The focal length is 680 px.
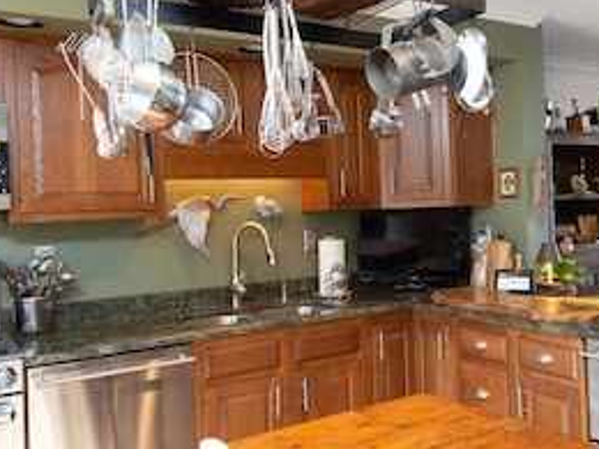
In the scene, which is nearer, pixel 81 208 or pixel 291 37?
pixel 291 37

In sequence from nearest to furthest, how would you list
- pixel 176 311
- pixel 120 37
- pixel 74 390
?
pixel 120 37
pixel 74 390
pixel 176 311

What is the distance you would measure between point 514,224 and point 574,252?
1070 millimetres

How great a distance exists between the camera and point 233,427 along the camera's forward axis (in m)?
3.06

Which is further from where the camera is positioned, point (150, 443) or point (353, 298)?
point (353, 298)

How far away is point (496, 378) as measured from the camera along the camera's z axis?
3.01m

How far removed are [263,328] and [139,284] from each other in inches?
31.3

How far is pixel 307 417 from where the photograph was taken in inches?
126

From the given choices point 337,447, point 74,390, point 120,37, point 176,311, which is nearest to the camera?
point 120,37

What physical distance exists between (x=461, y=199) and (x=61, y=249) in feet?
6.74

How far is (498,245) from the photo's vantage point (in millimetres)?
3632

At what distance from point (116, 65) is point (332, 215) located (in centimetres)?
282

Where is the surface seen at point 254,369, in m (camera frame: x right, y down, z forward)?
(-0.18, 0.64, 3.10)

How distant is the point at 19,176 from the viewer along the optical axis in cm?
298

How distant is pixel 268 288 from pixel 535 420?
64.3 inches

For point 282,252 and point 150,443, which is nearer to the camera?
point 150,443

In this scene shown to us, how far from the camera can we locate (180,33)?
298cm

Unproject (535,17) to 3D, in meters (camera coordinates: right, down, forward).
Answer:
(1.33, -1.17, 3.66)

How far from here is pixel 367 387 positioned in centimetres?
341

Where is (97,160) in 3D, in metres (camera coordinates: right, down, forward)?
(-0.88, -0.29, 3.14)

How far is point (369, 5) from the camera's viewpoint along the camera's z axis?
156 cm

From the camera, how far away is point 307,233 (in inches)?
157

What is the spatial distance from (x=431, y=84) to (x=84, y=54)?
73 centimetres
